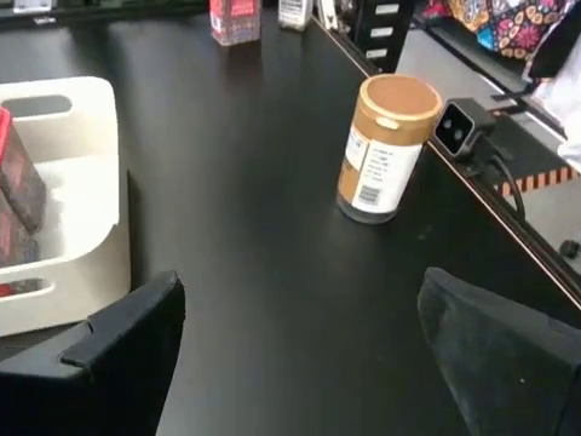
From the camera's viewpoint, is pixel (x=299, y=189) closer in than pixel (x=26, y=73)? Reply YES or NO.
YES
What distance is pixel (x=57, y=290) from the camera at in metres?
around 0.23 meters
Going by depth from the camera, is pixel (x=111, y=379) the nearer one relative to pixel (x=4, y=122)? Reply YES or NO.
YES
